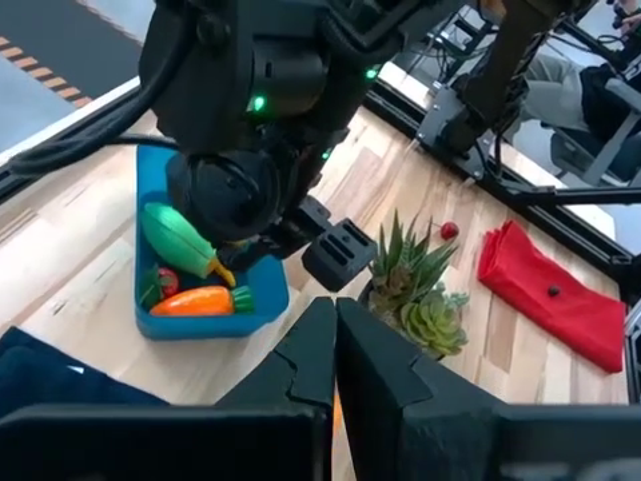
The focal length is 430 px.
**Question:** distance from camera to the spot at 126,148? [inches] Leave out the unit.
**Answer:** 18.5

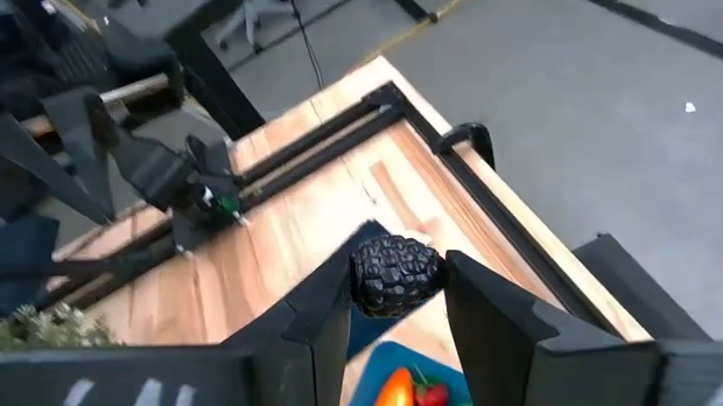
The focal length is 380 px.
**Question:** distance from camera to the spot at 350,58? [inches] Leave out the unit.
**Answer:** 89.1

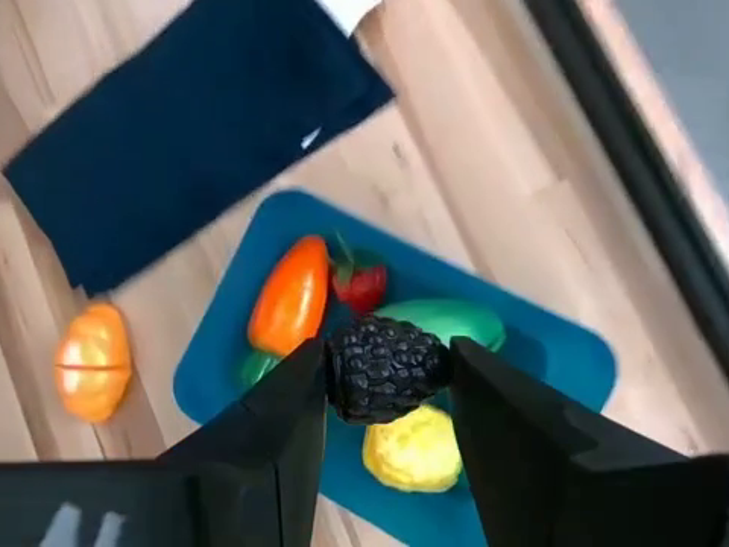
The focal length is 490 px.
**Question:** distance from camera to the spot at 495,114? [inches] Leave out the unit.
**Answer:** 11.9

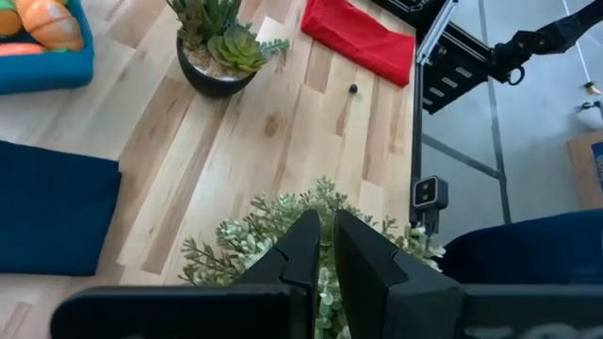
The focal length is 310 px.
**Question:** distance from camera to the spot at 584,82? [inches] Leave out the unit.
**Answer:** 148.2

